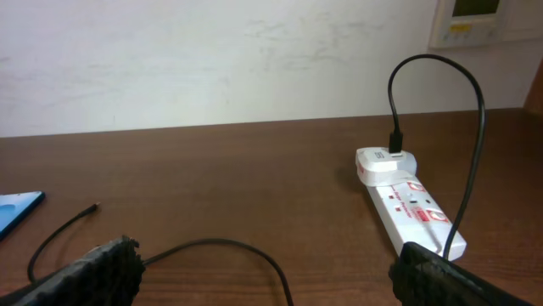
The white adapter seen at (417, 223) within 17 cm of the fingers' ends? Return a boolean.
false
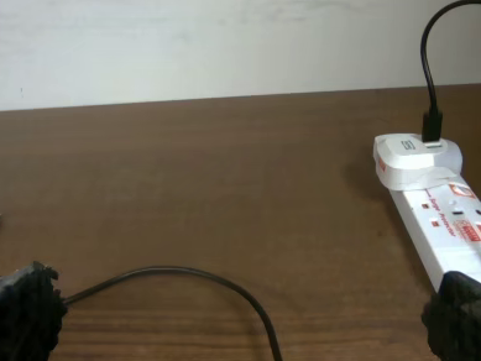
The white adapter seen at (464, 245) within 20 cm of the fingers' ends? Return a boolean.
false
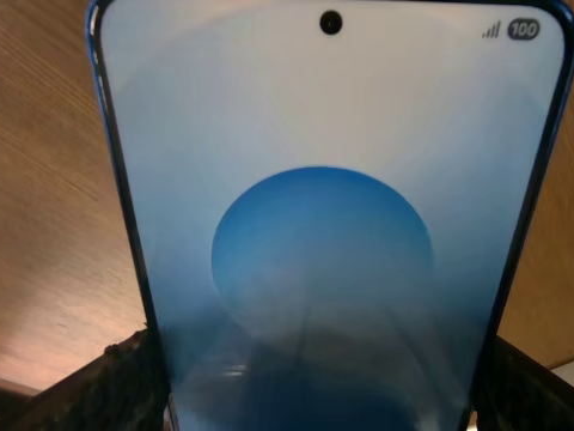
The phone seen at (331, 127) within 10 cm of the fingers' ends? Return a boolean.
true
